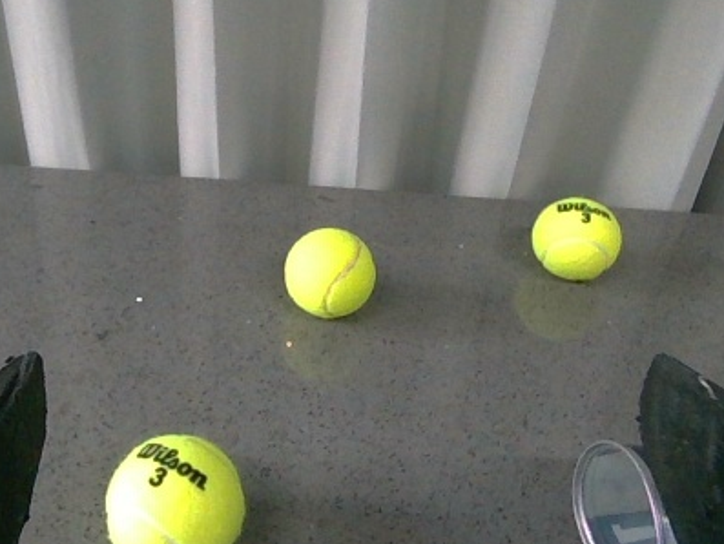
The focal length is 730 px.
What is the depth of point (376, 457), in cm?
43.7
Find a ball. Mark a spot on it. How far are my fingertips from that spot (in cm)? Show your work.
Where the fingertips would meet: pixel (334, 385), depth ≈ 10.2 cm
Ball: pixel (175, 504), depth ≈ 33.6 cm
Ahead = object depth - fingertip depth = 33.6 - 10.2 = 23.4 cm
Right of the fingertips ≈ -5.3 cm
Down from the fingertips ≈ 10.5 cm
Distance = √(ahead² + right² + down²) = √(23.4² + (-5.3)² + 10.5²) = 26.2 cm
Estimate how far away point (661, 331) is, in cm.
55.6
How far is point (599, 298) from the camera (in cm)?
59.2
